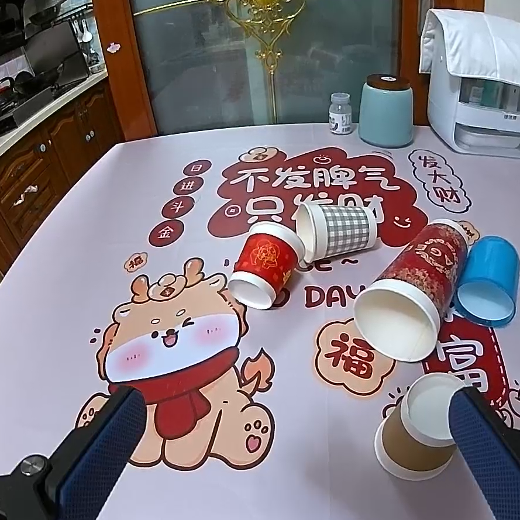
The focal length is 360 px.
1. Would pulling the blue cup @ (x=488, y=281) toward the small white bottle @ (x=341, y=114) mean dragging it to the right in the image?
no
2. If the arm picks up objects in order from the right of the image to the left, which does it grab first, the small red cup @ (x=264, y=266) or the tall red patterned cup @ (x=415, y=295)?
the tall red patterned cup
3. First claim: the teal canister is closer to the camera than the small red cup @ (x=264, y=266). Second claim: the small red cup @ (x=264, y=266) is closer to the camera than the teal canister. Which should be accepted, the first claim or the second claim?
the second claim
4. Rotate this picture by 180°. Which side is the blue cup @ (x=488, y=281) on relative to the small white bottle @ (x=341, y=114), left or right?
left
5. If every pixel's y were replaced by height minus y, which side would the teal canister land on, left or right?
right
6. Moving straight at a fixed speed, which of the teal canister or the brown paper cup @ (x=415, y=436) would take the camera fewer seconds to touch?
the brown paper cup
